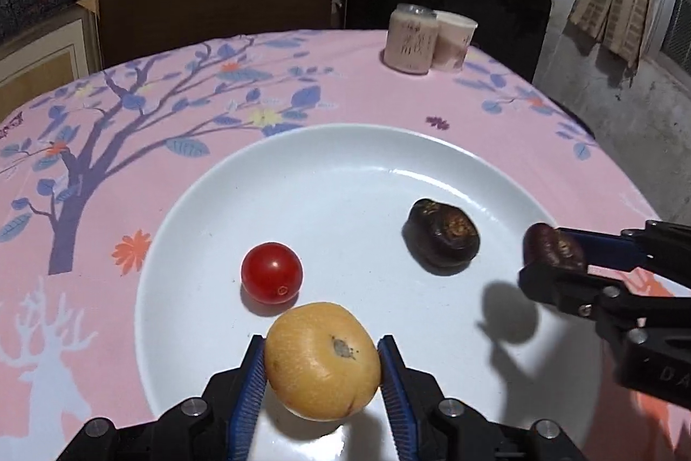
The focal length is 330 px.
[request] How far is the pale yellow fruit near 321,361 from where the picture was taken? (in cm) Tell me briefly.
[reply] 10.2 cm, roughly.
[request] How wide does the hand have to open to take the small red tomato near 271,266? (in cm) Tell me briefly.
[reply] Around 2.9 cm across.
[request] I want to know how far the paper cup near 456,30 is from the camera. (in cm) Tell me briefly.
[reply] Maybe 33.8 cm.
